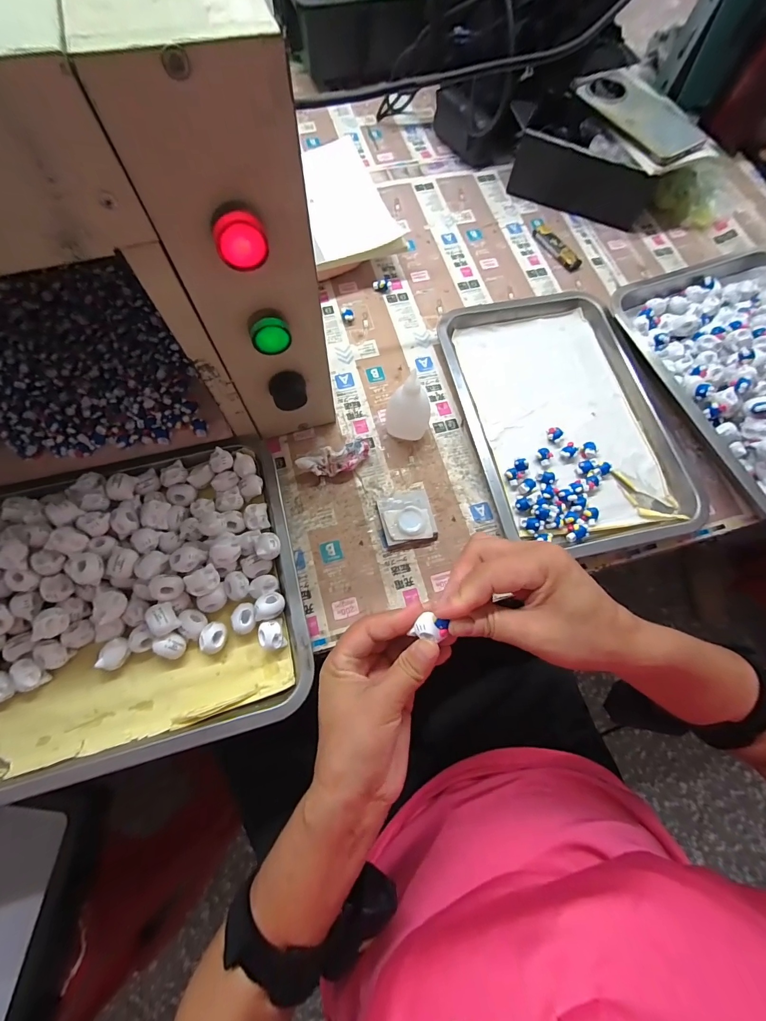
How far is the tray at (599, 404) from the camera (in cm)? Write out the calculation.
Endpoints: (530, 297), (614, 552)
Real size ~ 30.0 cm
Size in pixels = sqrt((614 - 530)**2 + (552 - 297)**2) = 268 px
Focal length ~ 380 px
Depth = focal length * real size / size in pixels = 380 * 30.0 / 268 = 42.5 cm
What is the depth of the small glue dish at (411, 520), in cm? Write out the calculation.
Endpoints: (399, 491), (412, 544)
Real size ~ 5.4 cm
Size in pixels = sqrt((412 - 399)**2 + (544 - 491)**2) = 55 px
Depth = focal length * real size / size in pixels = 380 * 5.4 / 55 = 37.3 cm
